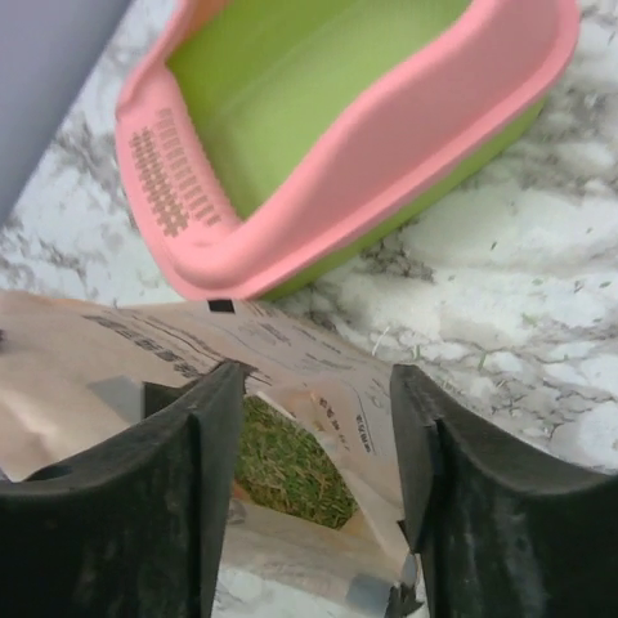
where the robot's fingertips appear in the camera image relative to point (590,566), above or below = above
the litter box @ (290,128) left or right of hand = left
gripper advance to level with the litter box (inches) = 14.6
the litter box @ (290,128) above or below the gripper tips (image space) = above
